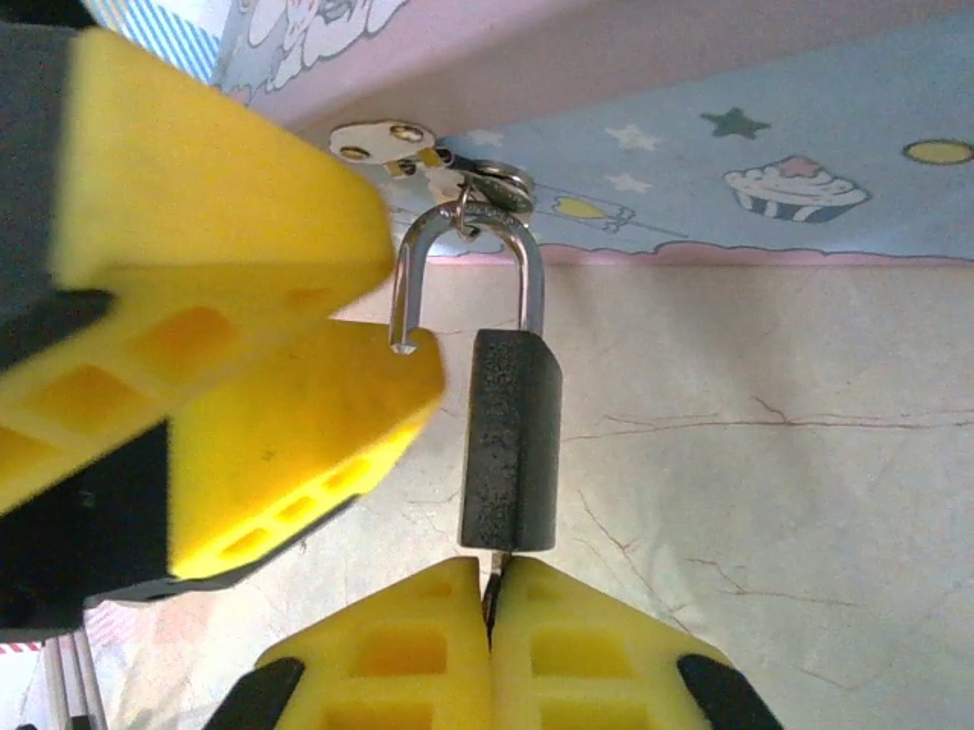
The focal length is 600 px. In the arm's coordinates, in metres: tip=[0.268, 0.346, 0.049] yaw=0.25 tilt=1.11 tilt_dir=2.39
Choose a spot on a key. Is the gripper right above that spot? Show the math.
Key: at (493, 590)
Where the gripper would land: (627, 595)
Offset right in the picture ≈ 0.011 m (measured in the arm's xy plane; from this camera angle, the point appears left of the landing spot)
Offset up in the picture ≈ 0.000 m
Picture right, in the arm's axes = (cos(yaw), sin(yaw)) = (cos(0.25), sin(0.25)) = (0.969, 0.247)
Picture up, in the arm's axes = (-sin(yaw), cos(yaw)) = (-0.247, 0.969)
Move = offset right × picture right + offset up × picture up = 0.011 × (0.969, 0.247) + 0.000 × (-0.247, 0.969) = (0.011, 0.003) m
Target = tip + move = (0.268, 0.346) + (0.011, 0.003) = (0.279, 0.349) m
Distance to move = √(0.011² + 0.003²) = 0.011 m
Lined up (within 0.02 m)? 0.011 < 0.02, so yes
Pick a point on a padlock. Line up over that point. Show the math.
Padlock: at (510, 441)
Where the gripper would land: (627, 595)
Offset right in the picture ≈ 0.016 m (measured in the arm's xy plane; from this camera angle, the point appears left of the landing spot)
Offset up in the picture ≈ 0.020 m
Picture right, in the arm's axes = (cos(yaw), sin(yaw)) = (cos(0.25), sin(0.25)) = (0.969, 0.247)
Picture up, in the arm's axes = (-sin(yaw), cos(yaw)) = (-0.247, 0.969)
Move = offset right × picture right + offset up × picture up = 0.016 × (0.969, 0.247) + 0.020 × (-0.247, 0.969) = (0.011, 0.023) m
Target = tip + move = (0.268, 0.346) + (0.011, 0.023) = (0.279, 0.369) m
Distance to move = √(0.011² + 0.023²) = 0.025 m
Lined up before the move (within 0.02 m)? 0.025 ≥ 0.02, so no
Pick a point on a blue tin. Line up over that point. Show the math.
Blue tin: at (731, 183)
Where the gripper would land: (627, 595)
Offset right in the picture ≈ 0.047 m
Offset up in the picture ≈ 0.052 m
Picture right, in the arm's axes = (cos(yaw), sin(yaw)) = (cos(0.25), sin(0.25)) = (0.969, 0.247)
Picture up, in the arm's axes = (-sin(yaw), cos(yaw)) = (-0.247, 0.969)
Move = offset right × picture right + offset up × picture up = 0.047 × (0.969, 0.247) + 0.052 × (-0.247, 0.969) = (0.033, 0.062) m
Target = tip + move = (0.268, 0.346) + (0.033, 0.062) = (0.301, 0.408) m
Distance to move = √(0.033² + 0.062²) = 0.070 m
Lined up before the move (within 0.02 m)? 0.070 ≥ 0.02, so no
